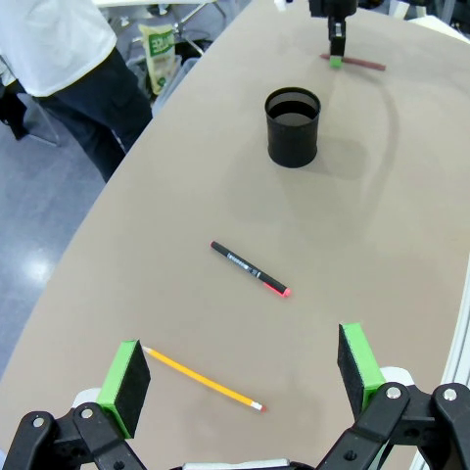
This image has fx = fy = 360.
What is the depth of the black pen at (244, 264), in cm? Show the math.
True size ≈ 13.4 cm
Opposite edges: (211, 242), (288, 294)
Apparent size = √((288 − 211)² + (294 − 242)²) = 93 px
Distance from the camera = focal length × true size / apparent size = 360 × 13.4 / 93 = 51.9 cm
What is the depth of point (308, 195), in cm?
53.8
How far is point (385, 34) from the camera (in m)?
0.694
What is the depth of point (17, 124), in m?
2.060
